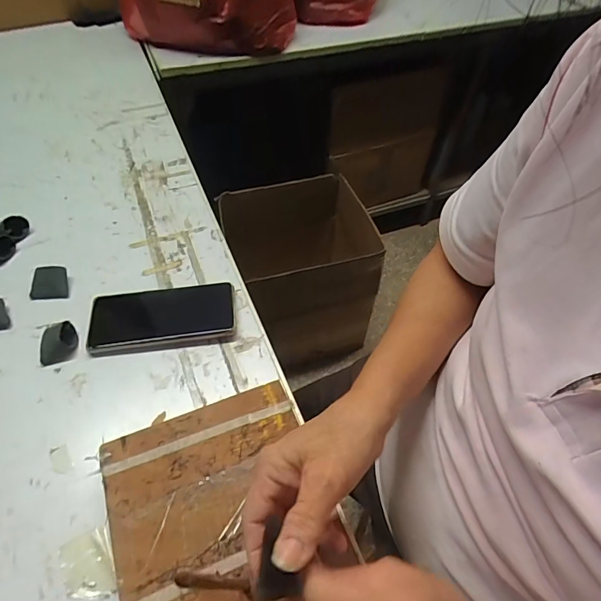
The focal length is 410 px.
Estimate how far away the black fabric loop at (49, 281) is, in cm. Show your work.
Edge pixels: (31, 287), (68, 287)
Real size across the line of sight ≈ 4.5 cm
Size in the image = 68 − 31 = 37 px
Depth = focal length × real size / size in the image = 410 × 4.5 / 37 = 49.9 cm
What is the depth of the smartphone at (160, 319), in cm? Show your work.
Edge pixels: (89, 326), (234, 310)
Real size across the line of sight ≈ 16.8 cm
Size in the image = √((234 − 89)² + (326 − 310)²) = 146 px
Depth = focal length × real size / size in the image = 410 × 16.8 / 146 = 47.2 cm
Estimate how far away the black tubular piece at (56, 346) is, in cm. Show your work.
Edge pixels: (59, 322), (59, 363)
Real size across the line of sight ≈ 4.4 cm
Size in the image = 363 − 322 = 41 px
Depth = focal length × real size / size in the image = 410 × 4.4 / 41 = 44.0 cm
